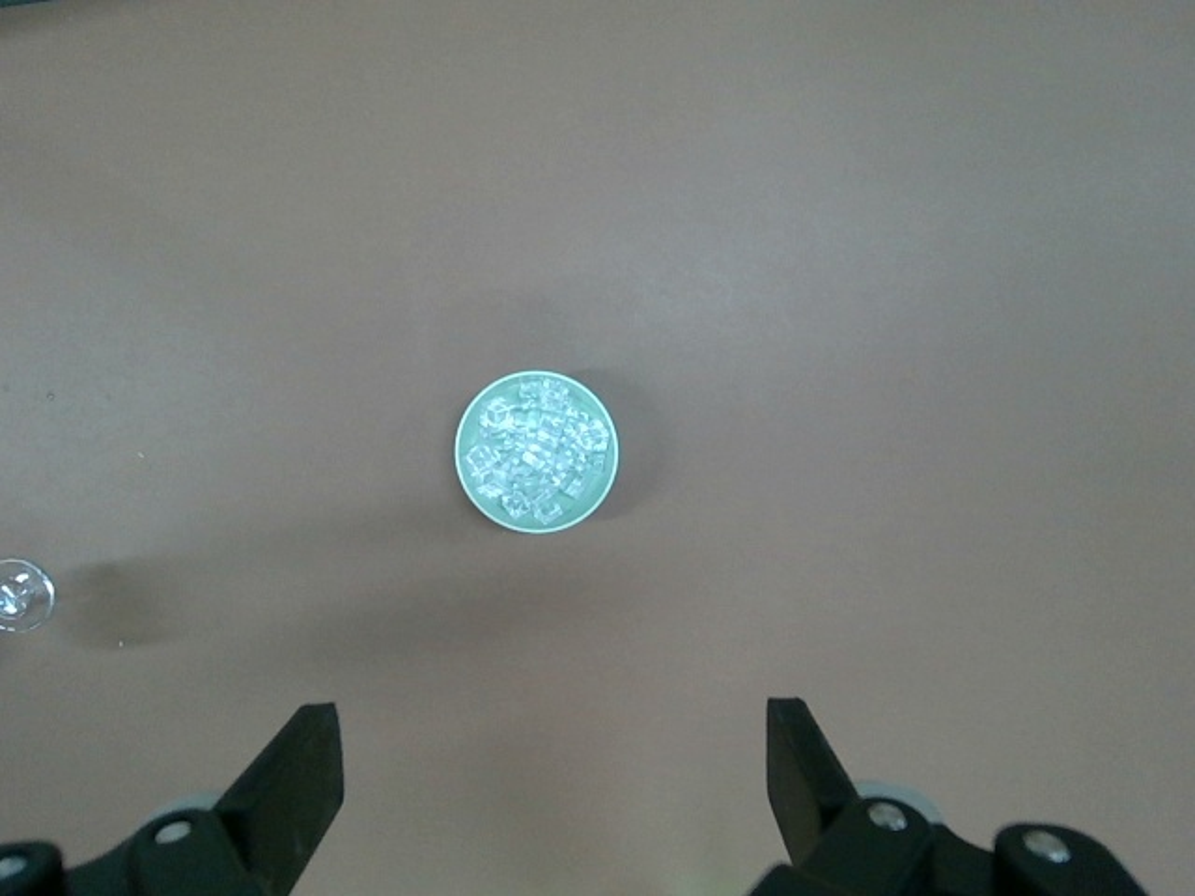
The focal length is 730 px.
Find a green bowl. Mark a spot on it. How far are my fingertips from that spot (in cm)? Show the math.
Where the fingertips would meet: pixel (554, 714), depth ≈ 16.4 cm
Green bowl: pixel (536, 439), depth ≈ 61.4 cm
Ahead = object depth − fingertip depth = 61.4 − 16.4 = 45.0 cm
Right of the fingertips ≈ -4.4 cm
Down from the fingertips ≈ -6.9 cm
Distance = √(ahead² + right² + down²) = √(45.0² + (-4.4)² + (-6.9)²) = 45.7 cm
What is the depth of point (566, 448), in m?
0.615
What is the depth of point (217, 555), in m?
0.658
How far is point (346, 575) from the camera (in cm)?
65.9
